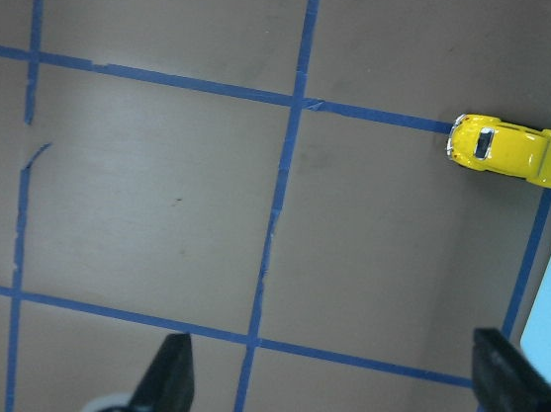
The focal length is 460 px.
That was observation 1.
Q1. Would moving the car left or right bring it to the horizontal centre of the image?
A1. left

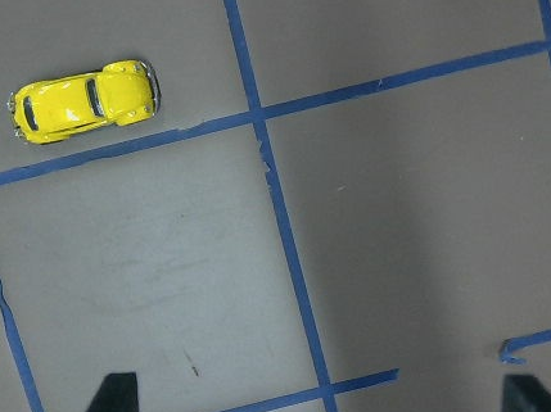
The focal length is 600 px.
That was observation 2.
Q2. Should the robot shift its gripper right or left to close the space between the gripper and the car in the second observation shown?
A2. left

